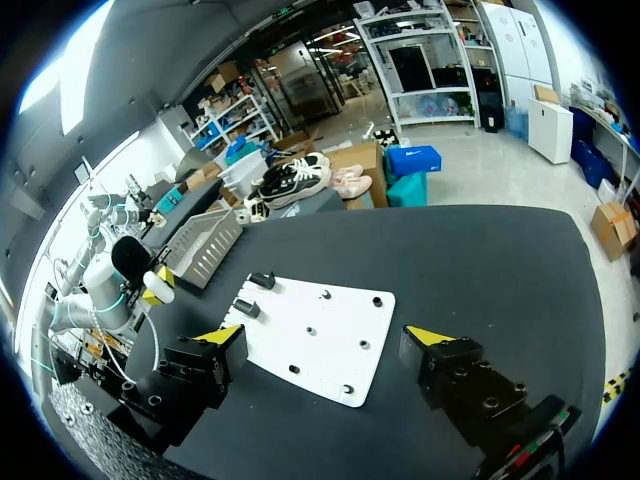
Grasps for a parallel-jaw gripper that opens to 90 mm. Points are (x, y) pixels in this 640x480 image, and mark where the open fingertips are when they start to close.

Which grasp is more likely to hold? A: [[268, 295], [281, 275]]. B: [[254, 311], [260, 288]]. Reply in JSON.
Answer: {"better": "A", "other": "finger_hits_object"}

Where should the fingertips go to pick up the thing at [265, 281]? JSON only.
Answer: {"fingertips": [[265, 297], [275, 271]]}

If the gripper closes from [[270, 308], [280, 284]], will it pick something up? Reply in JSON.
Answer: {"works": false, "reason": "finger_hits_object"}

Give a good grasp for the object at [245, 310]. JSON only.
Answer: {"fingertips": [[245, 323], [257, 299]]}

